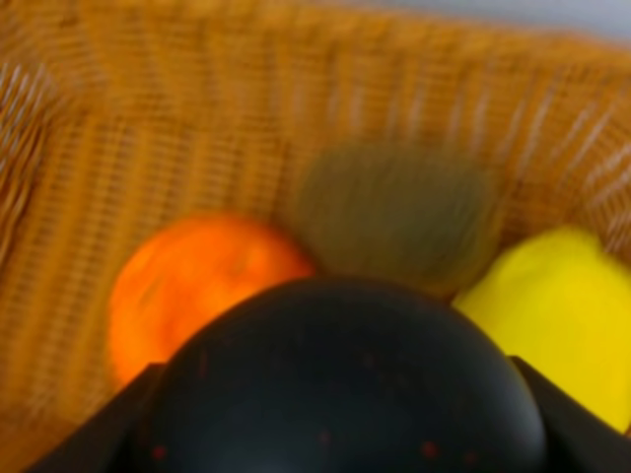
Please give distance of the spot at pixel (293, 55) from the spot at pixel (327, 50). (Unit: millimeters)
15 millimeters
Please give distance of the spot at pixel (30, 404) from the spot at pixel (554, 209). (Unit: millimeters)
244 millimeters
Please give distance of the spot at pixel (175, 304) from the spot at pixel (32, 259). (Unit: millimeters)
106 millimeters
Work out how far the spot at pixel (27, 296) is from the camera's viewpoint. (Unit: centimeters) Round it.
27 centimeters
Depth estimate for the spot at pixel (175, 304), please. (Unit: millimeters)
202 millimeters
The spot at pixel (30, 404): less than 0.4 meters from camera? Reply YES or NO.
YES
